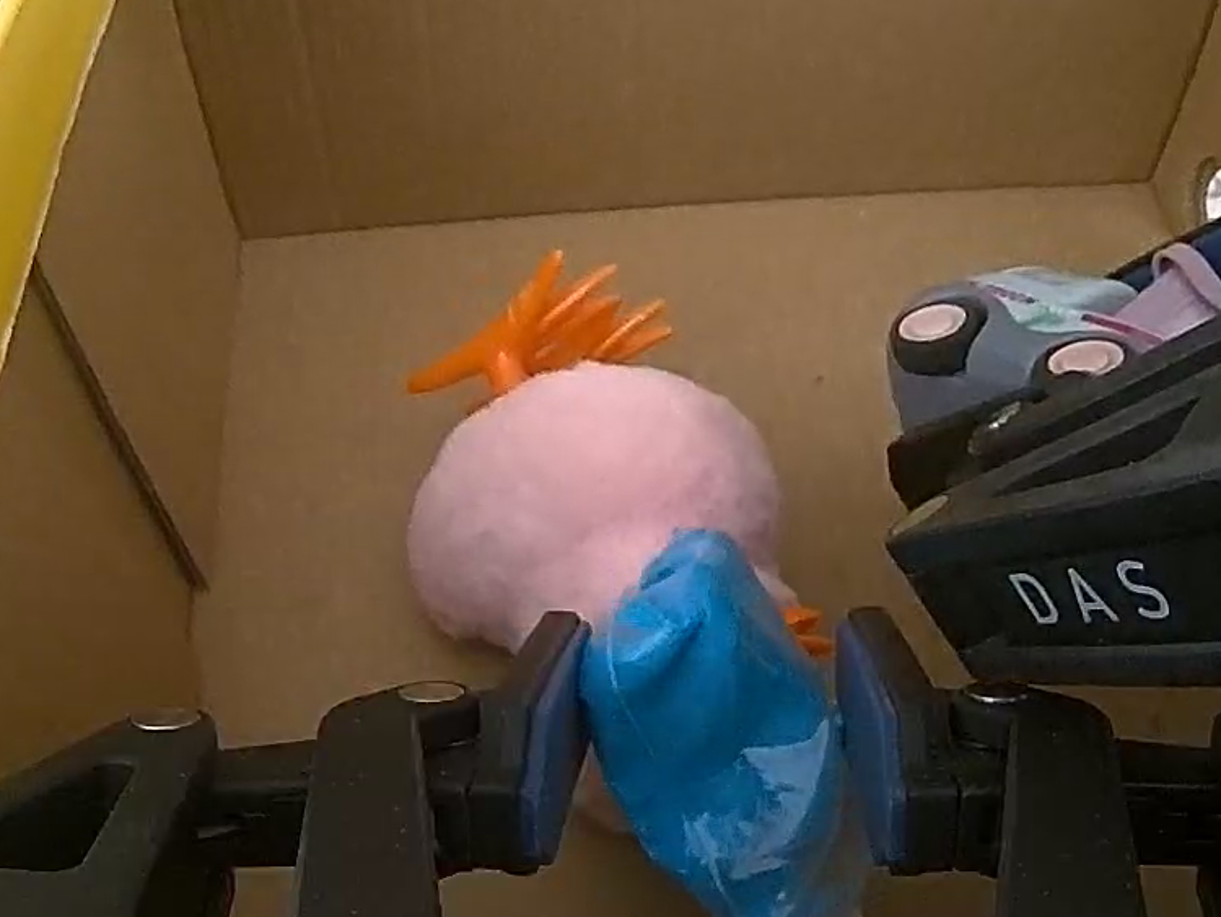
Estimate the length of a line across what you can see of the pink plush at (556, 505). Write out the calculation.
True span ≈ 6.0 cm
Endpoints: (407, 531), (773, 468)
Span in the image = √((773 - 407)² + (531 - 468)²) = 371 px
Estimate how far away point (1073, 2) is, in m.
0.252
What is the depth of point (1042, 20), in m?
0.255
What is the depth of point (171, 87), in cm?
21.4
